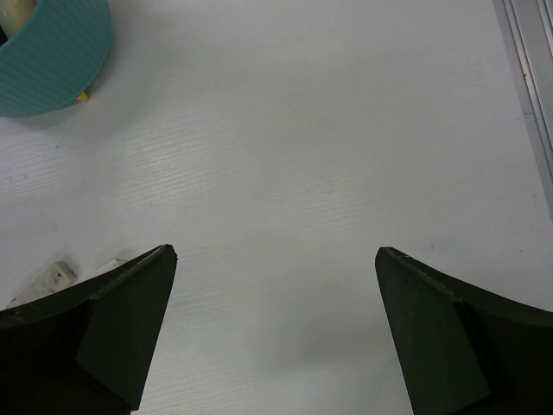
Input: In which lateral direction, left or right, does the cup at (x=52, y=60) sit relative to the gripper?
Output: left
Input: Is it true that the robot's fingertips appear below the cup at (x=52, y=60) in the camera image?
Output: yes
